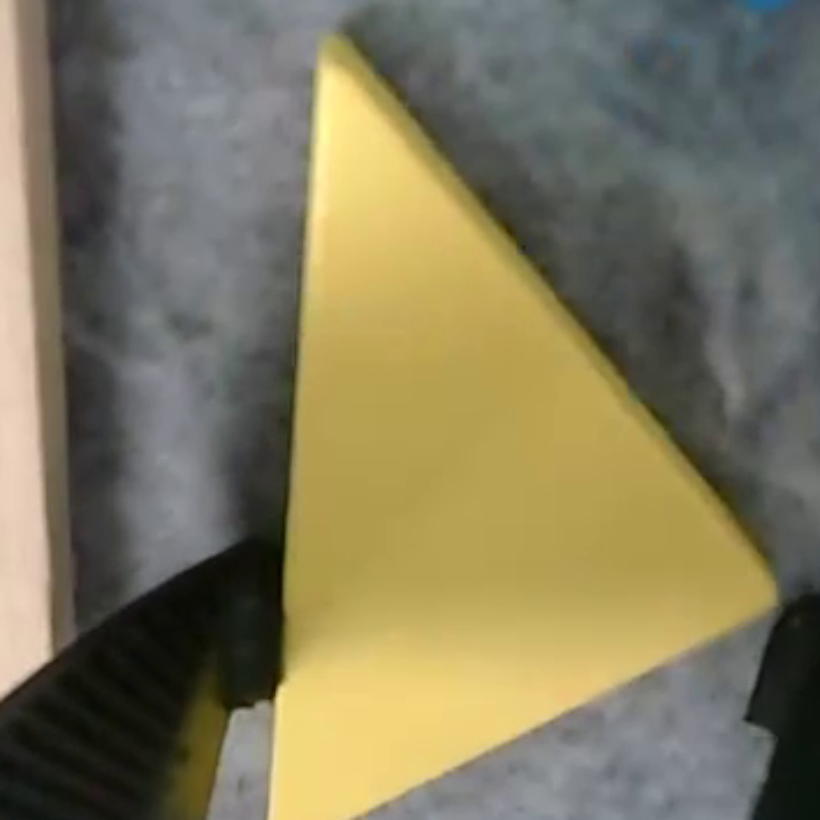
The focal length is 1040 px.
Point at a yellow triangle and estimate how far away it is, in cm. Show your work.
Location: (508, 543)
Opposite edges: (295, 445), (693, 471)
Span in pixels = sqrt((693 - 295)**2 + (471 - 445)**2) = 399 px
Physical span ~ 3.8 cm
Distance = focal length * physical span / span in pixels = 1040 * 3.8 / 399 = 9.9 cm
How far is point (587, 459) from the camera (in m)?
0.099
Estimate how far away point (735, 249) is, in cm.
9.3
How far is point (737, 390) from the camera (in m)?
0.101
